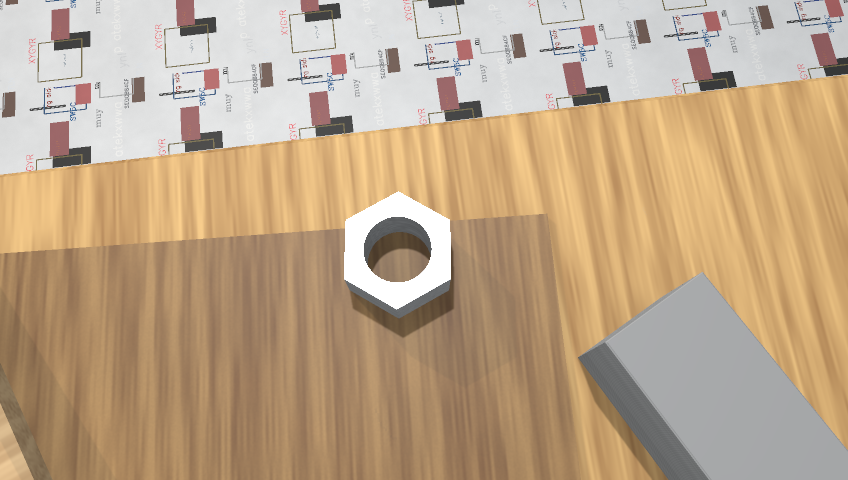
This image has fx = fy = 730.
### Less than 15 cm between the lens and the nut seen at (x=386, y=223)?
no

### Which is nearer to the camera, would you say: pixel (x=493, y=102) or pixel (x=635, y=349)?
Of pixel (x=493, y=102) and pixel (x=635, y=349), the camera is closer to pixel (x=635, y=349).

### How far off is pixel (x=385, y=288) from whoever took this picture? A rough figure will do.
As far as I can tell, pixel (x=385, y=288) is 22 cm from the camera.

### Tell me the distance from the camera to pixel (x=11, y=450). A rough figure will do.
The photo places pixel (x=11, y=450) at a depth of 21 cm.

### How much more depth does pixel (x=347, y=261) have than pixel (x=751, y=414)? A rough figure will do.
Compared with pixel (x=751, y=414), pixel (x=347, y=261) is farther from the lens by 3 cm.

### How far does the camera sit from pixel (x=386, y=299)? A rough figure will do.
The camera is separated from pixel (x=386, y=299) by 22 cm.

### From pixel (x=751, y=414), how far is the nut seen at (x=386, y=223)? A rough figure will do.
Pixel (x=751, y=414) and the nut seen at (x=386, y=223) sit about 12 cm from each other.

